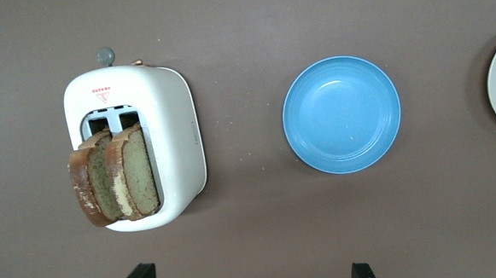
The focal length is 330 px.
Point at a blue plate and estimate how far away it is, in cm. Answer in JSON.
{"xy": [341, 114], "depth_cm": 57.3}
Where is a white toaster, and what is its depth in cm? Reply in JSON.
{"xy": [174, 141], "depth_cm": 44.7}
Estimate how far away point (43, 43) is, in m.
0.565
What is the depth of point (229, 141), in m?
0.591
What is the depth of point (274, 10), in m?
0.551
